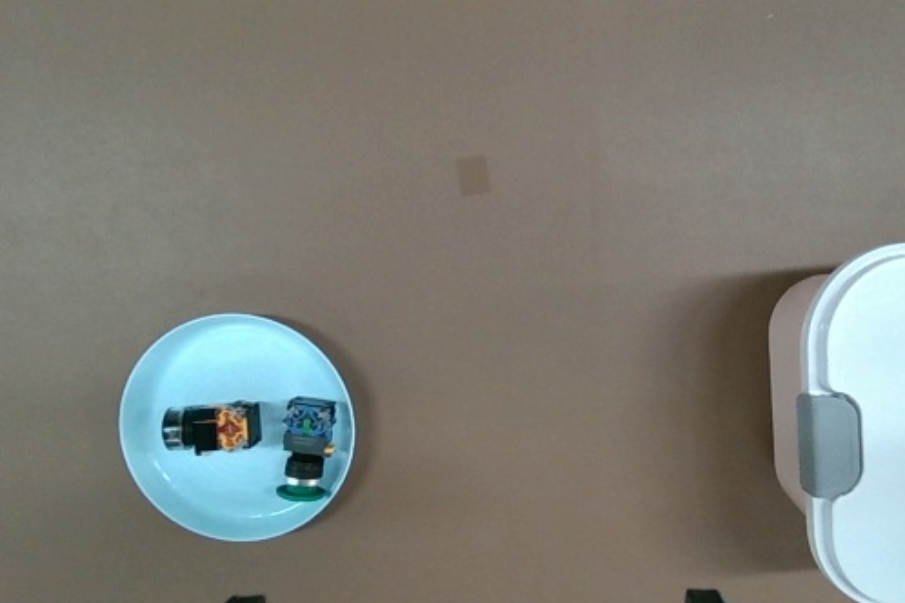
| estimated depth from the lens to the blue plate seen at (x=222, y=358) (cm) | 56 |
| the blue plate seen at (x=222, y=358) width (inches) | 7 |
